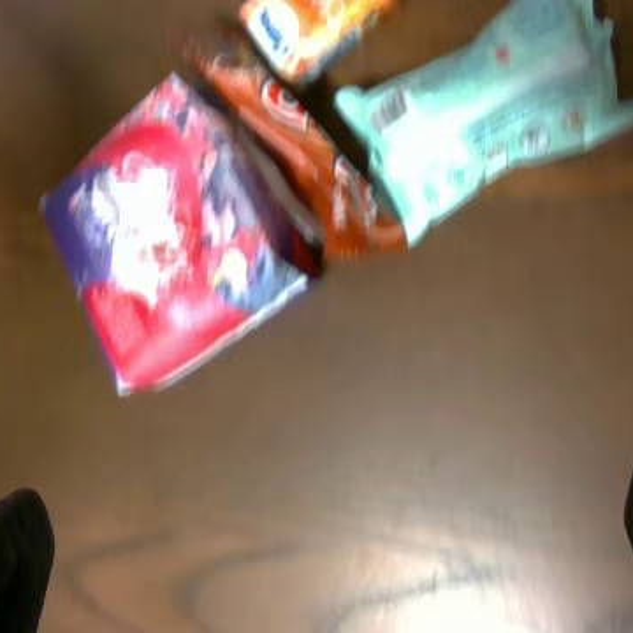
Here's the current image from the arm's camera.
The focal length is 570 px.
The sideways and vertical offset from the gripper's axis to the mint-green packet located at (509, 106) is eighty millimetres to the right and fifty-one millimetres up.
In its own frame, the gripper should go toward the small orange packet located at (305, 32) by eleven millimetres to the left and eighty-two millimetres up.
Along the tool axis, the small orange packet located at (305, 32) sits beyond the tool tip by two hundred sixty millimetres.
